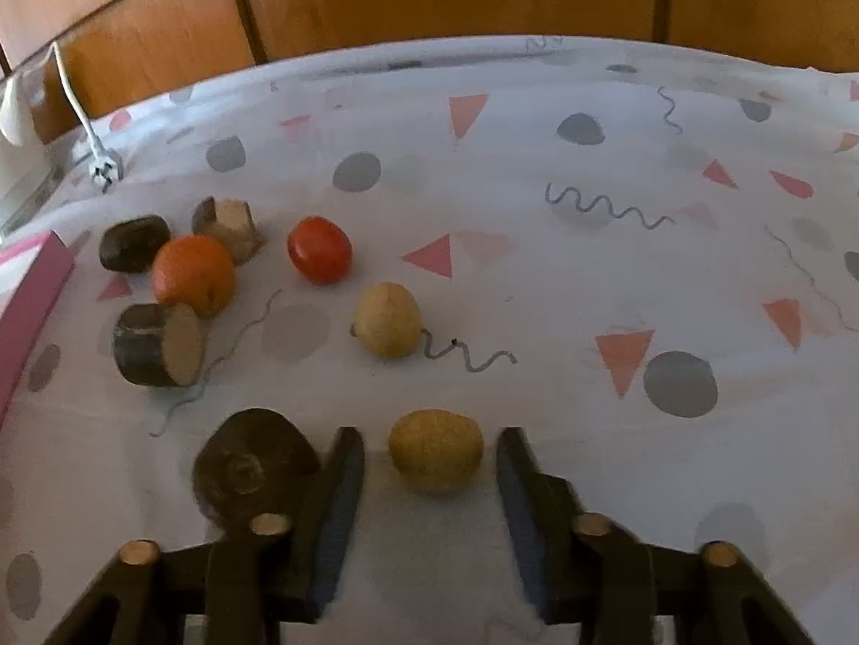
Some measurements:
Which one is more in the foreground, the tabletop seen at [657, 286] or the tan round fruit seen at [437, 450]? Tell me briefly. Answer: Should be the tan round fruit.
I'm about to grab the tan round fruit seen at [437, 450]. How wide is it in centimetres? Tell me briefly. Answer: 2.7 cm wide.
